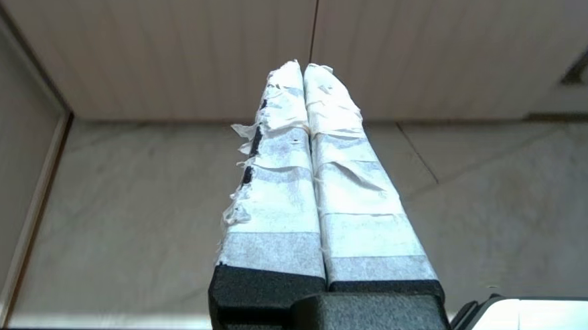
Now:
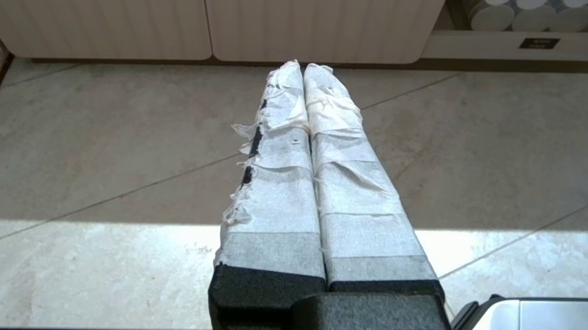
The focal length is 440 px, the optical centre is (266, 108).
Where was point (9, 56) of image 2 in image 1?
[70, 116]
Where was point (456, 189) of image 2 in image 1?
[585, 264]
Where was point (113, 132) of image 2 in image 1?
[197, 205]
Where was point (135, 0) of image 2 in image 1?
[231, 65]
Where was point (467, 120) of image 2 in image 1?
[581, 180]
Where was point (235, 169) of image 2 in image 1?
hidden
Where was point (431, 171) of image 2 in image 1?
[554, 244]
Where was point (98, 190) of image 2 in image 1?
[189, 277]
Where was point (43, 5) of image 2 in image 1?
[124, 71]
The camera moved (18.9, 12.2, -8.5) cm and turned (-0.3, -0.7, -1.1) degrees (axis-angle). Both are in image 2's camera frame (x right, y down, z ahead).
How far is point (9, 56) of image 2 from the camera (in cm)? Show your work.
Same point in image 1: (70, 116)
Lens distortion: small
Corrected for the turn = (70, 116) rotated by (0.3, 0.7, 1.1) degrees = (76, 110)
Shift in x = 76 - 9 = 67 px
Pixels from centre = 76 - 266 = -190 px
Depth = (focal length · move right - pixels from centre · move ahead) / shift = (440 · 18.9 - (-190) · (-8.5)) / 67 = (8316 - 1615) / 67 = 6701 / 67 = 100.0 cm
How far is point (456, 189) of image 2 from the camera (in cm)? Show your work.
Same point in image 1: (585, 264)
Lens distortion: small
Corrected for the turn = (585, 264) rotated by (0.3, 0.7, 1.1) degrees = (590, 269)
Shift in x = 590 - 456 = 134 px
Pixels from centre = 590 - 266 = 324 px
Depth = (focal length · move right - pixels from centre · move ahead) / shift = (440 · 18.9 - 324 · (-8.5)) / 134 = (8316 - (-2754)) / 134 = 11070 / 134 = 82.6 cm
